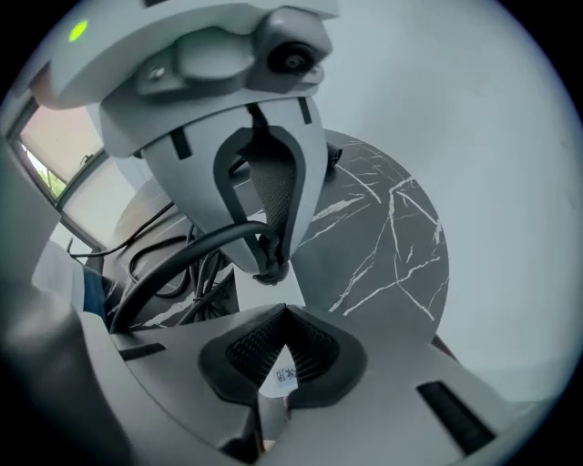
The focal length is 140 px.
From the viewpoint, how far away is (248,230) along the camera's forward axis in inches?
3.25

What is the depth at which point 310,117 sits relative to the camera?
0.078 metres

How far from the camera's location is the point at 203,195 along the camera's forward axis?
0.225 feet

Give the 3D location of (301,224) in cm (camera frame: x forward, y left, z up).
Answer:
(10.9, -0.8, 0.9)

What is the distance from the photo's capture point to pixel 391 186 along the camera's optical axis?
24.1 cm

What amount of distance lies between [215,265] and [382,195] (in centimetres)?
29.4

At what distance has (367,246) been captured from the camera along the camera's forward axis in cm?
16.6

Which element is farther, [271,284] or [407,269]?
[407,269]

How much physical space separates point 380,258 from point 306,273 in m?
0.098

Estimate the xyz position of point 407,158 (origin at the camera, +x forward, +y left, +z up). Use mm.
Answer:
(325, -375, 245)

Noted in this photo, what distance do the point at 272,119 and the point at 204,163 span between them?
4.8cm

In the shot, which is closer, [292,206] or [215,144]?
[215,144]

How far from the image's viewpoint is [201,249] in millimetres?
61

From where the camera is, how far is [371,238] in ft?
0.567

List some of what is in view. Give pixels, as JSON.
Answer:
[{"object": "white tag", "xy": [281, 375]}]

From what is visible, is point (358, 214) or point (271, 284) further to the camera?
point (358, 214)

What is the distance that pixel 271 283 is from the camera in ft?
0.387

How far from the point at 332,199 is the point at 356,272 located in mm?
122
